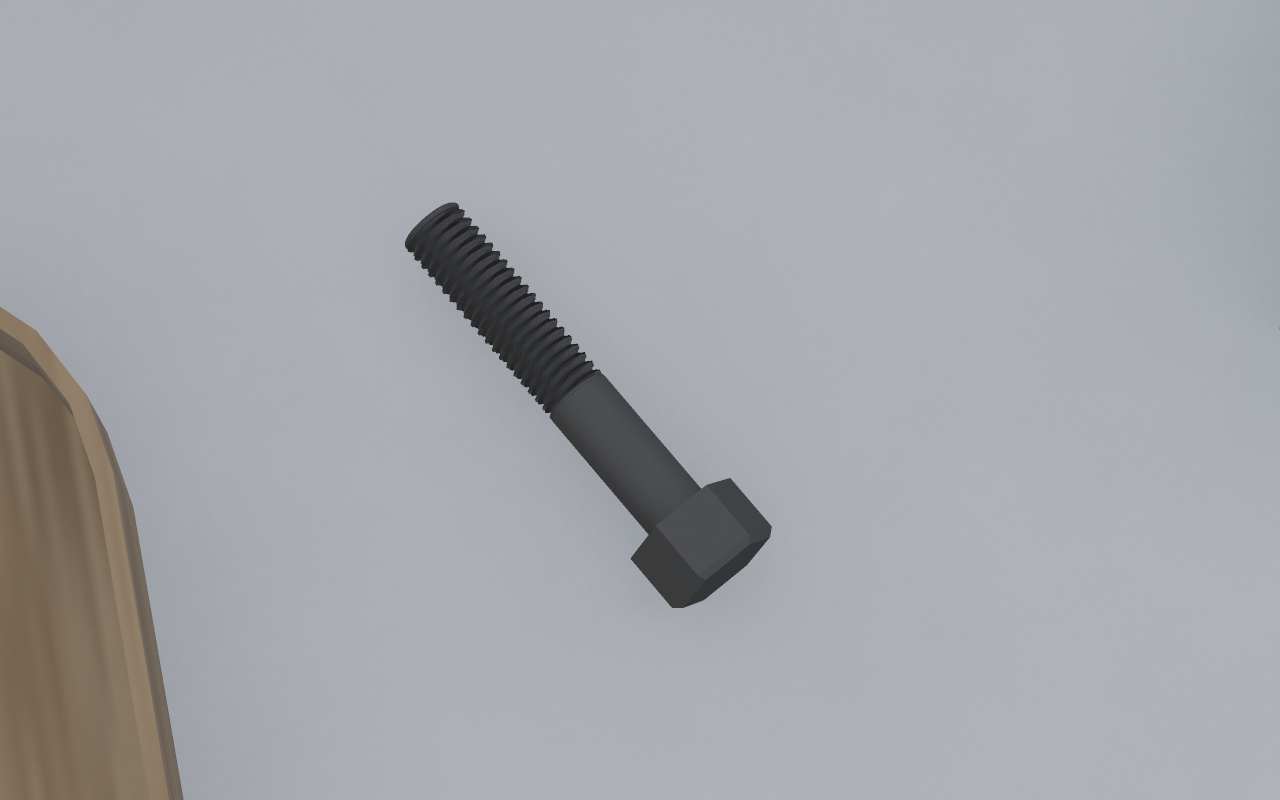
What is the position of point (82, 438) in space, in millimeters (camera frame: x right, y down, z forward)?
(-76, 5, 497)

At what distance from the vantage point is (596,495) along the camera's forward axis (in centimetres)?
51.7

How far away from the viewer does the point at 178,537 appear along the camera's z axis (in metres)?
0.515

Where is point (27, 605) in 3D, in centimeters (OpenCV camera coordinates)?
(-8.5, 2.9, 51.0)

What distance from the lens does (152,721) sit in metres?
0.488

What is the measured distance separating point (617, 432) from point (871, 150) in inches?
2.34

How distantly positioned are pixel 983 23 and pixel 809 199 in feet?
0.122

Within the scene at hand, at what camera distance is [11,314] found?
502 millimetres

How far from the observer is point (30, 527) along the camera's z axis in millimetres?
513

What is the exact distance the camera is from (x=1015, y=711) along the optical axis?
1.671ft

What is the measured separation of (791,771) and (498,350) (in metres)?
0.072

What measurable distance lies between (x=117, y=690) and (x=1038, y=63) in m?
0.160

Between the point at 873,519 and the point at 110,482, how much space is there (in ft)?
0.349

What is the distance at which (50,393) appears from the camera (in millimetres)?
518

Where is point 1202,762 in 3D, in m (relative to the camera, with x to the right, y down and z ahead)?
(0.078, 0.050, 0.508)

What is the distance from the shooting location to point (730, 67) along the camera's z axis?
534 millimetres

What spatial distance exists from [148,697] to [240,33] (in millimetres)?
104

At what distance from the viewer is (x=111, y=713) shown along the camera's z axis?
50.6cm
